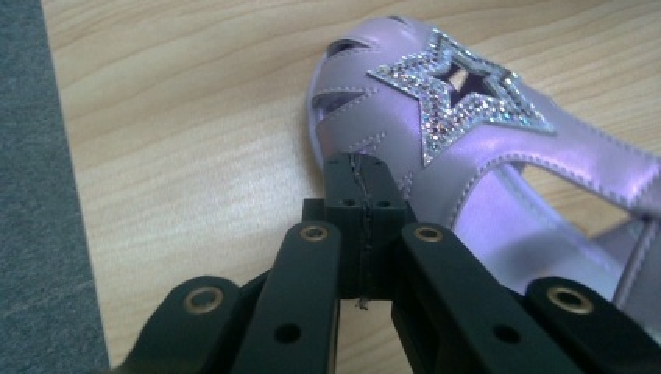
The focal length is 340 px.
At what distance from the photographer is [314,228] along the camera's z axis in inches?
3.09

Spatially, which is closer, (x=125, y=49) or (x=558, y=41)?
(x=125, y=49)

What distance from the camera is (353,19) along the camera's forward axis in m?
0.155

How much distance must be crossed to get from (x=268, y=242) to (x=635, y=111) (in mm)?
189

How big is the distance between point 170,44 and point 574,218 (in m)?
0.184

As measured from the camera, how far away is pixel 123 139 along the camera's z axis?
0.401 ft

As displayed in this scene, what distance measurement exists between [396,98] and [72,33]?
5.04 inches

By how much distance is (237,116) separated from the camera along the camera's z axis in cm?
13.2

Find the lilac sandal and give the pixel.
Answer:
(482, 147)

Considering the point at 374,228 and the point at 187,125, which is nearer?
the point at 374,228

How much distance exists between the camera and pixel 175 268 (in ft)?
0.370

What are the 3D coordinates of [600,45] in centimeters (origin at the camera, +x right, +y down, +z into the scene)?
(14.3, -7.4, 17.6)

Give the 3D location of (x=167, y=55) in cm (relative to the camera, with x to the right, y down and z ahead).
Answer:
(-6.5, -5.3, 13.4)

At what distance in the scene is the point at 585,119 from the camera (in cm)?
16.0

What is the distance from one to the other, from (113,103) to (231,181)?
54 millimetres

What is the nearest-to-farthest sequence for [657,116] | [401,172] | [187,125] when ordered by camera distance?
[401,172] → [187,125] → [657,116]

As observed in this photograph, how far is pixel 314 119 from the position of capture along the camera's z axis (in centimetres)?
12.9

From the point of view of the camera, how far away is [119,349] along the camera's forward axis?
0.341 feet
